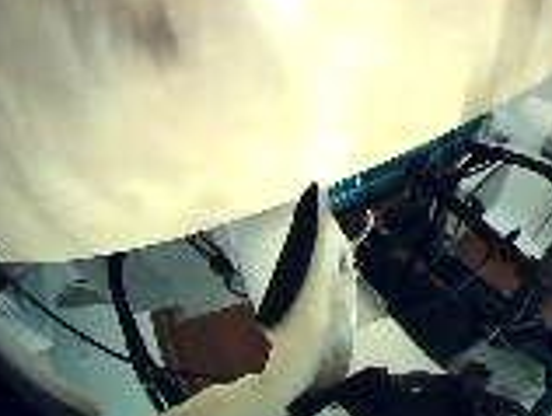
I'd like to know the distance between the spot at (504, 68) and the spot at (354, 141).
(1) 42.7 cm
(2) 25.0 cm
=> 2
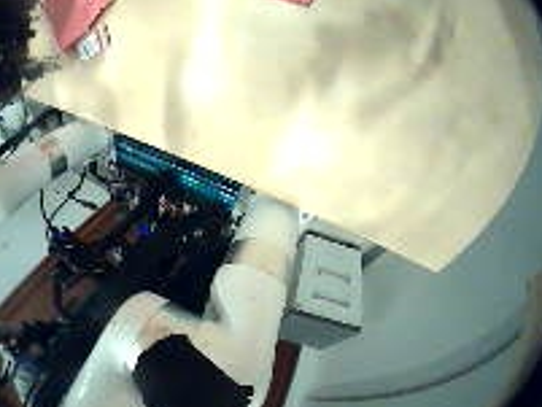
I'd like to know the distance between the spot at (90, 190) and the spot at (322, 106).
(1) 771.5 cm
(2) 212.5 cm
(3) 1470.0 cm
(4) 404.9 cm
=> 2
